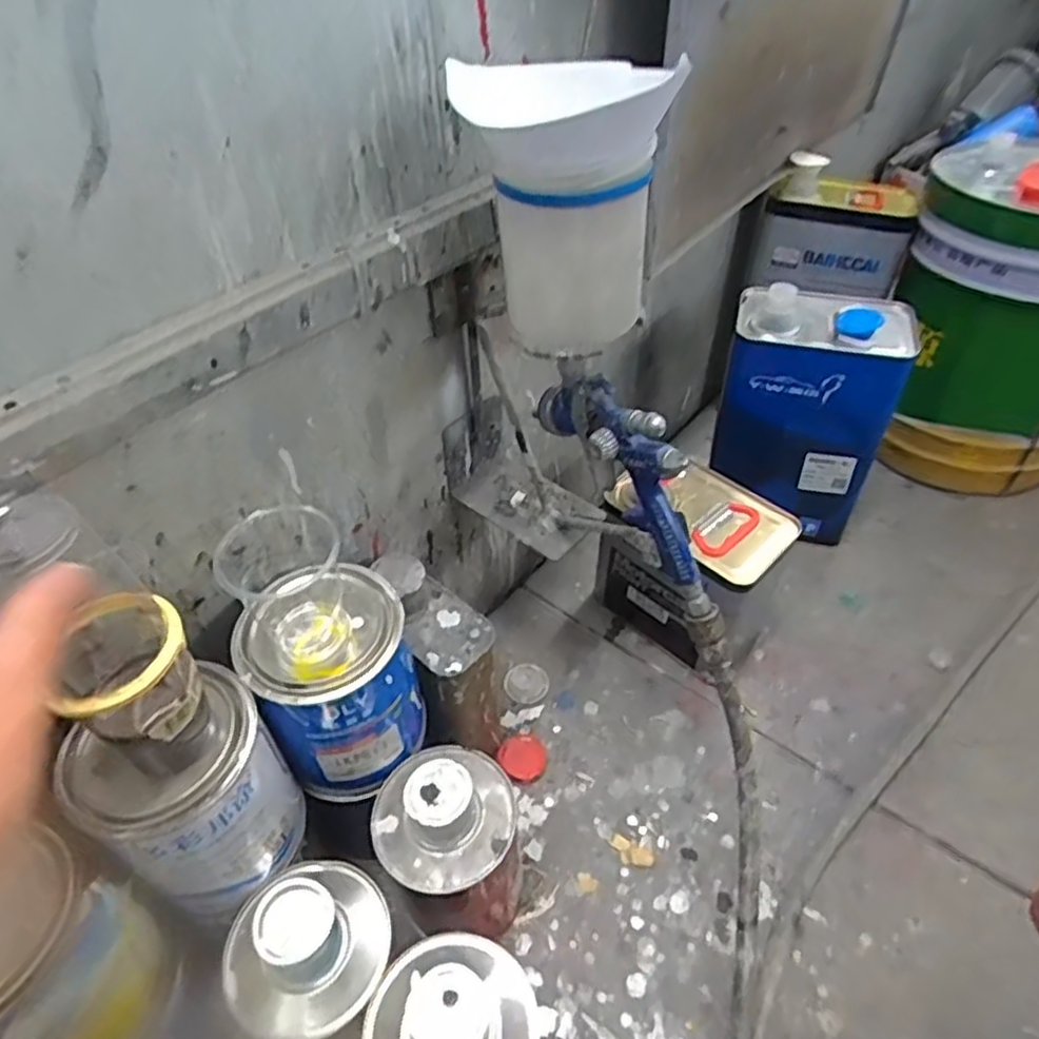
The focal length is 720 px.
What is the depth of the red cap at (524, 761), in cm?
67.1
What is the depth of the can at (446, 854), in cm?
53.8
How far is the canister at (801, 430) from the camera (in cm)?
80.7
